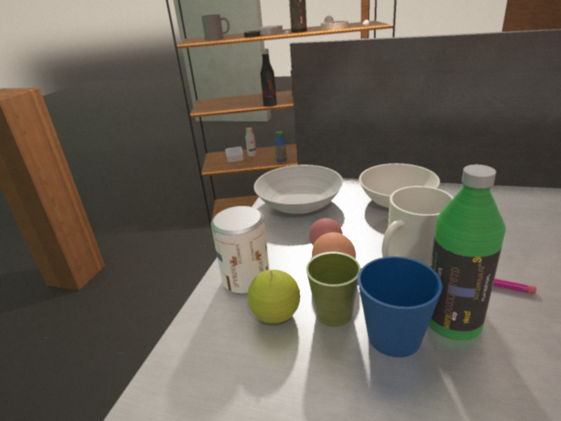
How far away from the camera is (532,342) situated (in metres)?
0.470

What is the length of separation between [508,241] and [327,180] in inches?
13.66

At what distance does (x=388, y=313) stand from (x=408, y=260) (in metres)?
0.086

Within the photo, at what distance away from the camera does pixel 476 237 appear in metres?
0.411

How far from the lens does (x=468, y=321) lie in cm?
46.5

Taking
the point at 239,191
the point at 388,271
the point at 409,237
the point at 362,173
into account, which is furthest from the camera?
the point at 239,191

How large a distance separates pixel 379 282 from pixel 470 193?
15.5cm

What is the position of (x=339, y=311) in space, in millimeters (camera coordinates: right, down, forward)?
(73, 126, 498)

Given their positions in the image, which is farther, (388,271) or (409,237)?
(409,237)

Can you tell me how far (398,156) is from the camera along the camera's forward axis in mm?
1094

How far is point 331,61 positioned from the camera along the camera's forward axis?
1.020m

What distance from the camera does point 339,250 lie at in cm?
56.3

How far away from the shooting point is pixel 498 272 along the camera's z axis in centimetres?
58.1

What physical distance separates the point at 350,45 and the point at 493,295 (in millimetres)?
696

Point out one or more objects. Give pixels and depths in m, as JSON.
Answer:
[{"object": "mug", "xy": [411, 225], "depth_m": 0.551}, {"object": "cup", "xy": [336, 296], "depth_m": 0.480}, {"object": "bottle", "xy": [467, 255], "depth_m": 0.422}, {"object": "bowl", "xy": [299, 188], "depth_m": 0.853}]

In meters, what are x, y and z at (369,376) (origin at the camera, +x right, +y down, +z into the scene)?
(0.099, 0.186, 0.448)

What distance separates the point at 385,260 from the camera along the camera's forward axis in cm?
48.9

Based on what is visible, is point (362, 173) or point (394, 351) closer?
point (394, 351)
